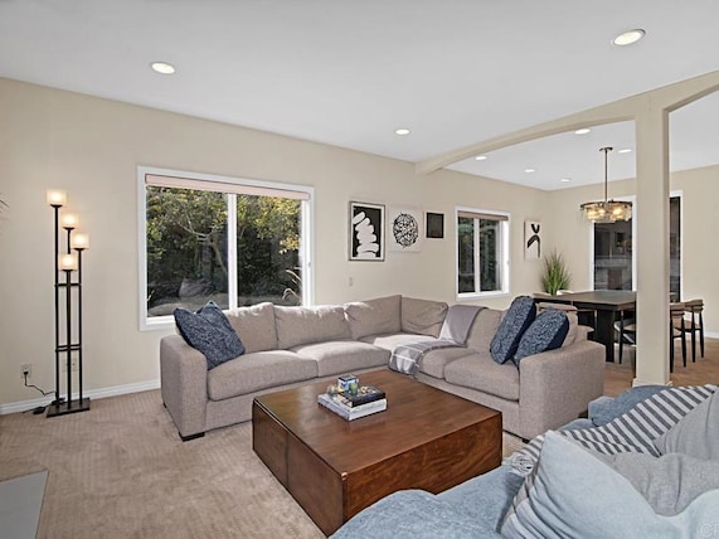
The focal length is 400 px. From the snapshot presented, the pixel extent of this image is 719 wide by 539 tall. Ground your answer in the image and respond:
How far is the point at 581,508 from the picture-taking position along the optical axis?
69 cm

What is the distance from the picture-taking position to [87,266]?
12.0 ft

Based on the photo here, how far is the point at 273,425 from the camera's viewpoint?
2275 millimetres

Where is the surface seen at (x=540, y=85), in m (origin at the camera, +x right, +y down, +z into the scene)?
(1.53, -1.56, 3.39)

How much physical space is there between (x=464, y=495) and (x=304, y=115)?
3.75 meters

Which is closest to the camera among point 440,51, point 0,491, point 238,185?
point 0,491

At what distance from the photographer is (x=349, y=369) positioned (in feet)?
11.9

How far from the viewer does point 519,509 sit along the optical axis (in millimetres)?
837

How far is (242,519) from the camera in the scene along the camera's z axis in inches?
77.7

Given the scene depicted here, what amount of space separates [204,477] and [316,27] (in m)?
2.83

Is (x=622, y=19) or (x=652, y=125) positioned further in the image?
(x=652, y=125)

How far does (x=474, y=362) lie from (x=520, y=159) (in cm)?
376

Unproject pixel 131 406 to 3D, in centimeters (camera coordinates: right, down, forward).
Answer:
(-197, 118, 350)

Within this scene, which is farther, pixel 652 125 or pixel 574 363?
pixel 652 125

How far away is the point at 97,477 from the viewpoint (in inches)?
92.6

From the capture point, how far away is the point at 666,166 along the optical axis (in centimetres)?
355

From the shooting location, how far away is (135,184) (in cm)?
386

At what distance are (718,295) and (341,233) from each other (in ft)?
19.5

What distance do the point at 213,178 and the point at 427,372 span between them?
9.57 ft

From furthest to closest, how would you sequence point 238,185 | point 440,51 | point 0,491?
point 238,185, point 440,51, point 0,491

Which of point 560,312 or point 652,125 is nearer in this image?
point 560,312

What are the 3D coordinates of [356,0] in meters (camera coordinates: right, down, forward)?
(-0.01, -1.54, 2.30)

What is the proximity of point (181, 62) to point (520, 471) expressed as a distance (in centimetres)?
335
